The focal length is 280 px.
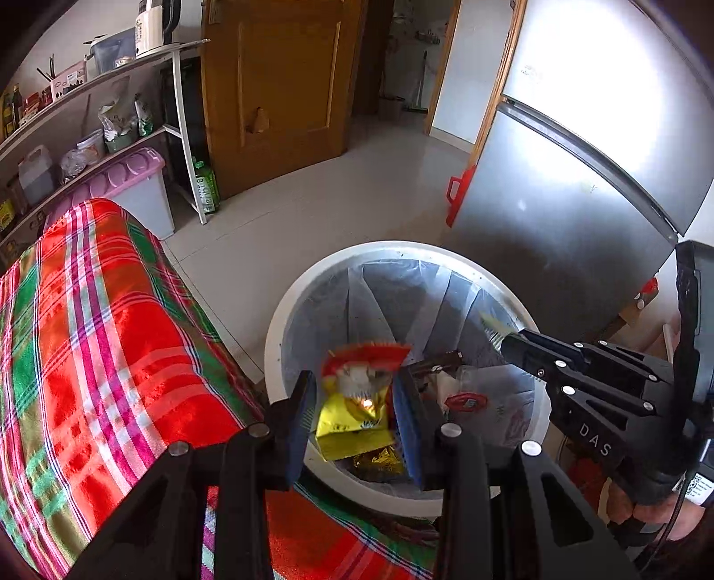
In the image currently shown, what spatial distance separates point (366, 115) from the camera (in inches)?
86.03

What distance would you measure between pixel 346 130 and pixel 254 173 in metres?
0.622

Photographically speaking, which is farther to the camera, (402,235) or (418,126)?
(418,126)

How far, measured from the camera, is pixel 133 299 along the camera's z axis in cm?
14.4

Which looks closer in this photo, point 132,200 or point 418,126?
point 132,200

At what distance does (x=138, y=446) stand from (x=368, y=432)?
0.377 feet

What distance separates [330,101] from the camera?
3.562 ft

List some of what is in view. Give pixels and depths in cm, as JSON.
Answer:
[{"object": "white round bin", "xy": [273, 338], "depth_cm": 18.9}, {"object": "green packet", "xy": [491, 323], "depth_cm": 26.6}, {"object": "silver fridge", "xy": [570, 196], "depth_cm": 37.6}, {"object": "wooden door", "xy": [277, 89], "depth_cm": 85.5}]

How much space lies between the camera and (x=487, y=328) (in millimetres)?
273

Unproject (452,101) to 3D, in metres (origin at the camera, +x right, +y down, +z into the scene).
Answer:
(0.821, -1.694, 1.690)

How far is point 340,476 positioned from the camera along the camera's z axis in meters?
0.139

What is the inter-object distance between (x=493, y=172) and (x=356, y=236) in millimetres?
599

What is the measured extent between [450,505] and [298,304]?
0.186 meters

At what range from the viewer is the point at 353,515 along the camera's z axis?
122mm

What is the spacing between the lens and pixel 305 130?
3.691 ft

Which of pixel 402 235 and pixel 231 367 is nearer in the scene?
pixel 231 367

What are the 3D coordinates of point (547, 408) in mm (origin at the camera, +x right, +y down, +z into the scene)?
(159, 83, 172)

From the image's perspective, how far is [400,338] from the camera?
14.35 inches
